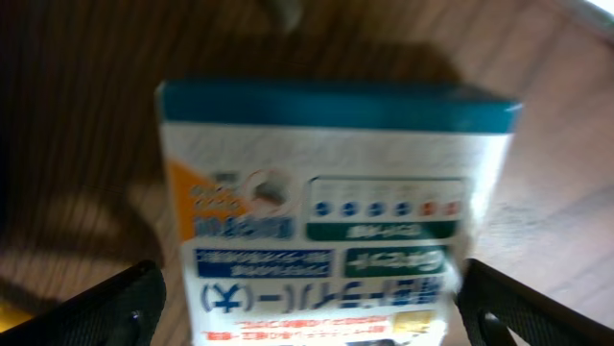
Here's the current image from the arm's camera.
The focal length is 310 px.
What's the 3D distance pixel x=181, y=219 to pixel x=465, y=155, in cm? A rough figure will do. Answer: Close to 7 centimeters.
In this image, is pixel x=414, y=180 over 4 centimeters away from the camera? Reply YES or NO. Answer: YES
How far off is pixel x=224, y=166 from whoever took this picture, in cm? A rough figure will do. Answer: The depth is 7 centimeters.
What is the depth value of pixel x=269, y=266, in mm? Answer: It's 76 millimeters away.
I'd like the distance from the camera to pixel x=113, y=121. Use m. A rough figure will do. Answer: 0.08 meters or so.
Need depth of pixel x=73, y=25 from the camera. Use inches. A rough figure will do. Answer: It's roughly 3 inches from the lens.
